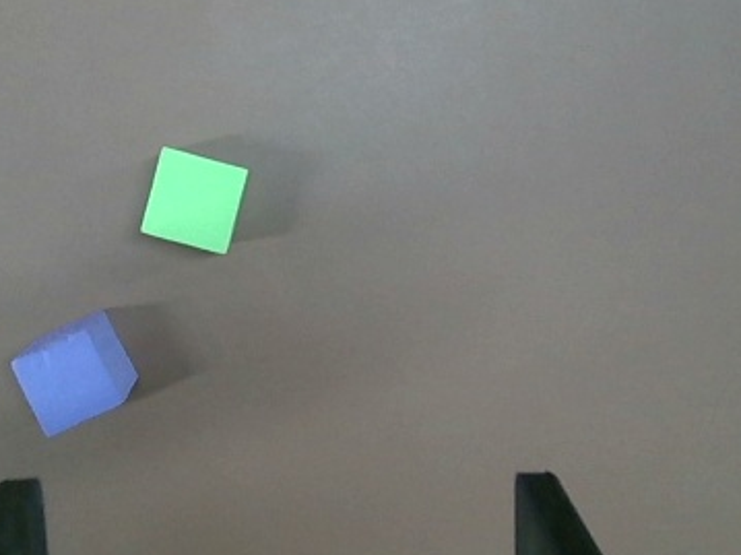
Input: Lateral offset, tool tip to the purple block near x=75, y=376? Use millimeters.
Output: left 163 mm
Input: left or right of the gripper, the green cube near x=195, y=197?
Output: left
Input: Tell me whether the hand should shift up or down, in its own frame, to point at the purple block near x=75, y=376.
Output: down
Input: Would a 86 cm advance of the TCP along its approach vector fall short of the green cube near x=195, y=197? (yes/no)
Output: no
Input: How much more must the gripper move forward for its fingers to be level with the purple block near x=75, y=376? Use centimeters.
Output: 37.3 cm
